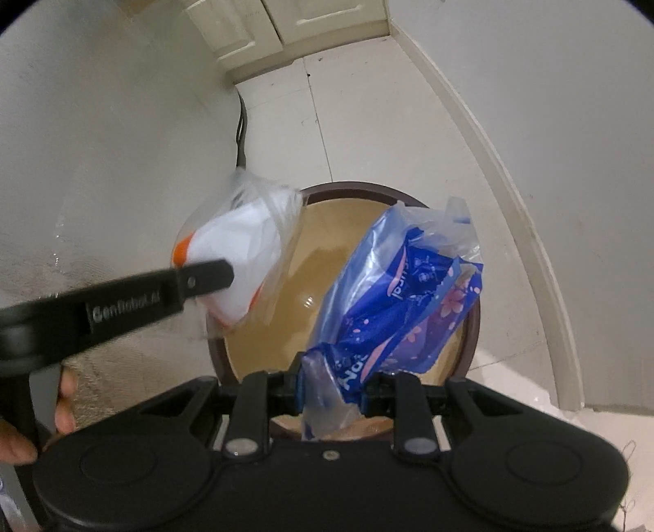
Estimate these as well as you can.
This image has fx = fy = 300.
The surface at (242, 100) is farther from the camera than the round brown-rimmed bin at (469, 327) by 56 cm.
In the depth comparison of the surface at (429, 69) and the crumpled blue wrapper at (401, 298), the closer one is the crumpled blue wrapper at (401, 298).
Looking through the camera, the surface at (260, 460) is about 5 cm away.
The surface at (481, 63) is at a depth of 37 cm.
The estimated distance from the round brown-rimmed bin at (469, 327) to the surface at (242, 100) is 89 cm.
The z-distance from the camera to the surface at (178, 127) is 46 cm.
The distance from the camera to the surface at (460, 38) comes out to 39 cm.
